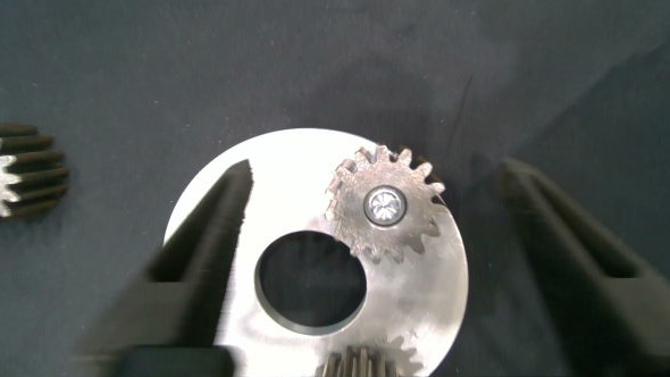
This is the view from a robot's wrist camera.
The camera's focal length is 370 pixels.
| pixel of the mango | Not in frame |
